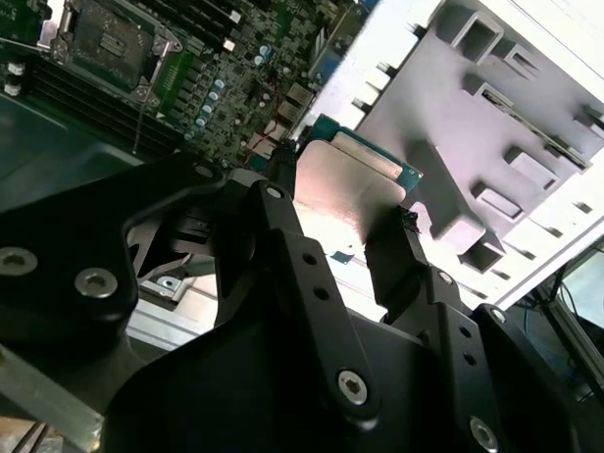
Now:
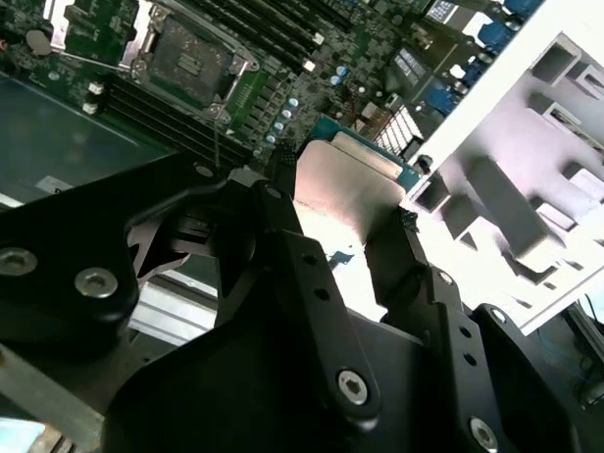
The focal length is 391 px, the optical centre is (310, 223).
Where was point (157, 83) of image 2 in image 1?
[80, 65]
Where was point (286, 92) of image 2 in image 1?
[213, 74]
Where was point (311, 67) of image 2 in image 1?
[231, 46]
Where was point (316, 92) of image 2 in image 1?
[243, 74]
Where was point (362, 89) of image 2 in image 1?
[286, 70]
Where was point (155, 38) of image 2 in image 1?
[73, 17]
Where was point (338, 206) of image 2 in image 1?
moved
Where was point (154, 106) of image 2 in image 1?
[80, 88]
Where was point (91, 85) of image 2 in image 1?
[10, 66]
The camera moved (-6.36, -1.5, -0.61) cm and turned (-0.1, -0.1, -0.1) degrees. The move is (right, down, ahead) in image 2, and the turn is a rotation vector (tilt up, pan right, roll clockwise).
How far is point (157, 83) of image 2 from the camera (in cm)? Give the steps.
In image 1: (80, 65)
Lens distortion: small
Without the rotation = (80, 65) rotated by (0.1, 0.1, 0.1) degrees = (81, 64)
Parallax in x = 81 - 157 = -76 px
Pixels from centre = 81 - 310 = -229 px
Depth = (focal length * move right - pixels from centre * move ahead) / parallax = (391 * (-6.36) - (-229) * (-0.61)) / (-76) = (-2486.76 - 139.69) / (-76) = -2626.45 / (-76) = 34.6 cm
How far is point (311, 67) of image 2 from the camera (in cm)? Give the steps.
In image 1: (231, 46)
Lens distortion: small
Without the rotation = (231, 46) rotated by (0.1, 0.1, 0.1) degrees = (232, 45)
Parallax in x = 232 - 311 = -79 px
Pixels from centre = 232 - 310 = -78 px
Depth = (focal length * move right - pixels from centre * move ahead) / parallax = (391 * (-6.36) - (-78) * (-0.61)) / (-79) = (-2486.76 - 47.58) / (-79) = -2534.34 / (-79) = 32.1 cm
